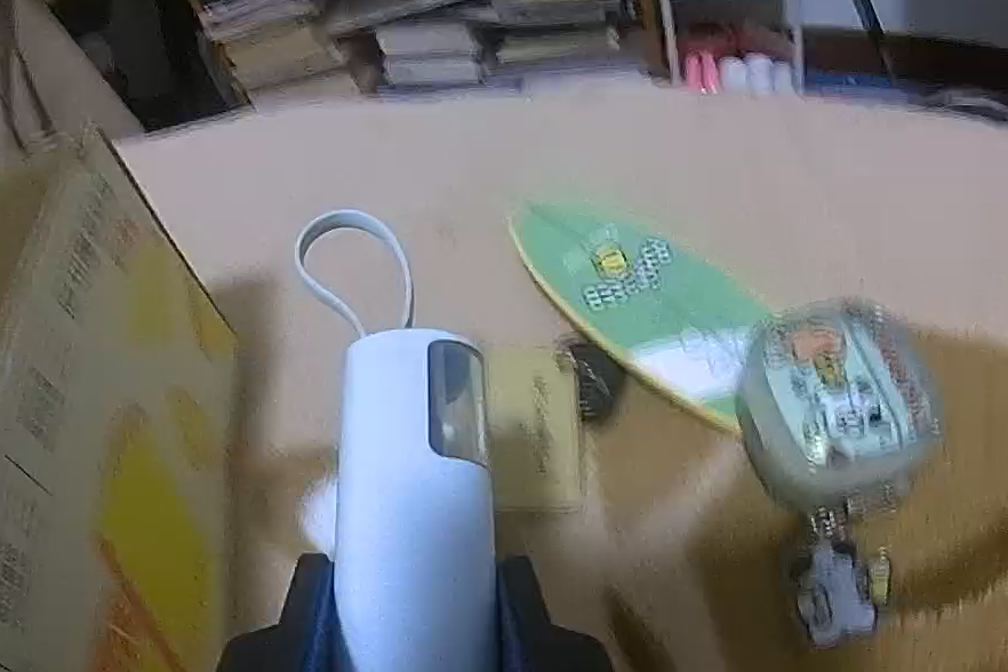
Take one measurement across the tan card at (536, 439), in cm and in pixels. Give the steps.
Physical size ≈ 5.1 cm
Opposite edges: (530, 345), (542, 514)
Apparent size = √((542 − 530)² + (514 − 345)²) = 169 px
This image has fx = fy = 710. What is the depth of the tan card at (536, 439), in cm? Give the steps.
Depth = focal length × physical size ÷ apparent size = 710 × 5.1 ÷ 169 = 21.4 cm
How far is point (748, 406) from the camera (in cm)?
17.9
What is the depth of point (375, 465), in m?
0.113
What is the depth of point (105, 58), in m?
1.059
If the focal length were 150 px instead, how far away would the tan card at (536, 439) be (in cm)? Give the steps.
Depth = focal length × physical size ÷ apparent size = 150 × 5.1 ÷ 169 = 4.5 cm
